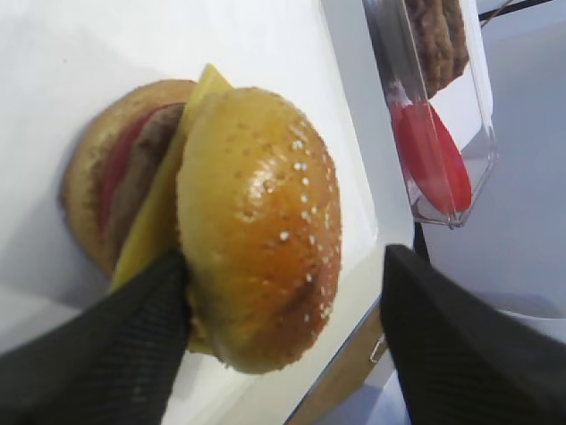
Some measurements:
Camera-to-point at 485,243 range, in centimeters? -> 153.5 centimetres
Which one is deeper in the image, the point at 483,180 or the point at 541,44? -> the point at 541,44
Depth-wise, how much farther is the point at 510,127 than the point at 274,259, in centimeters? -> 106.0 centimetres
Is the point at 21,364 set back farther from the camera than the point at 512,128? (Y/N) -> N
